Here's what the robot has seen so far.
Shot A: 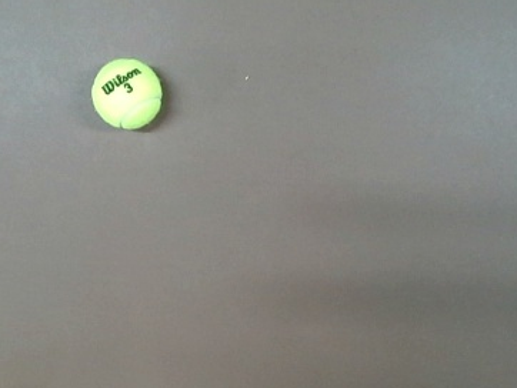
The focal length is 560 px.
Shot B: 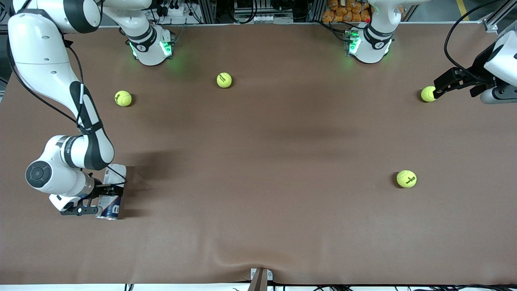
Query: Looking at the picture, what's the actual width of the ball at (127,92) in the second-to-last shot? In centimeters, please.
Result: 6.7
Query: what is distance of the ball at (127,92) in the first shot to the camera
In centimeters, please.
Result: 52.7
